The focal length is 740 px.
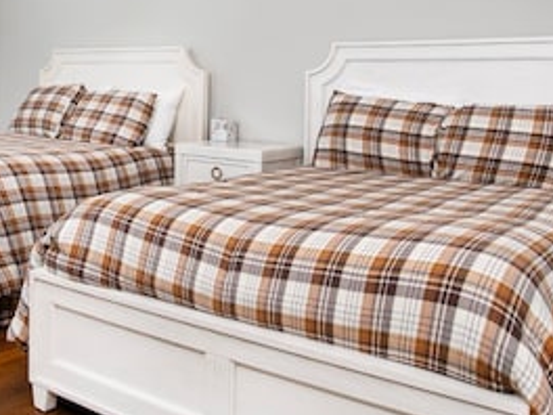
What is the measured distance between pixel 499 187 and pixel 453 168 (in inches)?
7.8

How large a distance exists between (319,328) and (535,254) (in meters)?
0.49

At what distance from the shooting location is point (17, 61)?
4716 millimetres

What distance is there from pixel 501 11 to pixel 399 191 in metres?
1.11

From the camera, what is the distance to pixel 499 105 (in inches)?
122

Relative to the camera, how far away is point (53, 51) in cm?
450

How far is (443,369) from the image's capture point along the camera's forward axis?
1.58 meters

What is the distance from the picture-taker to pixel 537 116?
9.59ft

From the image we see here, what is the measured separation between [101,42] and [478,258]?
324 cm

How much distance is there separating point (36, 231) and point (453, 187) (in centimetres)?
158

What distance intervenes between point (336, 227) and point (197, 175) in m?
1.75

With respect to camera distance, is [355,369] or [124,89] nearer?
[355,369]

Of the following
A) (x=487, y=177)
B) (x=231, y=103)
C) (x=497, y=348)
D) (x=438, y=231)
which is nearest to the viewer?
(x=497, y=348)

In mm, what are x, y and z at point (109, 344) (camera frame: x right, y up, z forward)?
(-456, -375, 2034)

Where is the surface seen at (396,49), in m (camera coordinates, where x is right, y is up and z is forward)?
(0.52, 0.71, 3.41)

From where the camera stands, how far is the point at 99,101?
3.82 m

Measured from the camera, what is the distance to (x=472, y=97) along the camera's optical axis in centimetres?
327

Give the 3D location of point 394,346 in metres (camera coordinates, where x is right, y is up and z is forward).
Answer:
(0.23, -0.28, 1.62)

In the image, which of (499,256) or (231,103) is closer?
(499,256)

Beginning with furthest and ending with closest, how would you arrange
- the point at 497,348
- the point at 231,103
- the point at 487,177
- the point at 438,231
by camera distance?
the point at 231,103 → the point at 487,177 → the point at 438,231 → the point at 497,348

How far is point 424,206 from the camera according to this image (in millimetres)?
2266

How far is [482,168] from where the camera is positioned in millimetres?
2874
